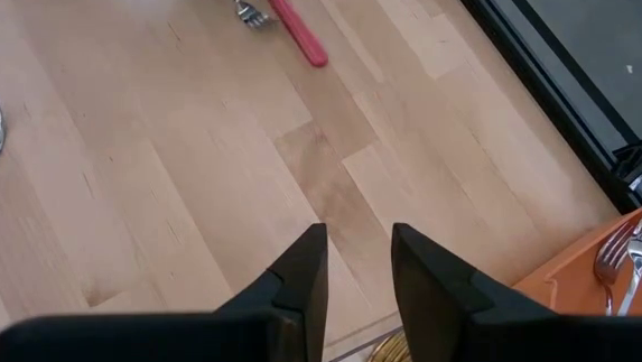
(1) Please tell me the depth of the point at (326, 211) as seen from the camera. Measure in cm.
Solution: 32.6
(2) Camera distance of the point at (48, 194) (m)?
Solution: 0.291
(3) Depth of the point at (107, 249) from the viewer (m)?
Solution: 0.286
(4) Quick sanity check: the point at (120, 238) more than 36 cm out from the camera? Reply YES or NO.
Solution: NO
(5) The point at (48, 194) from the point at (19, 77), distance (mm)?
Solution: 111
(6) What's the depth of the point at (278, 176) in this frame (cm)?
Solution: 32.8
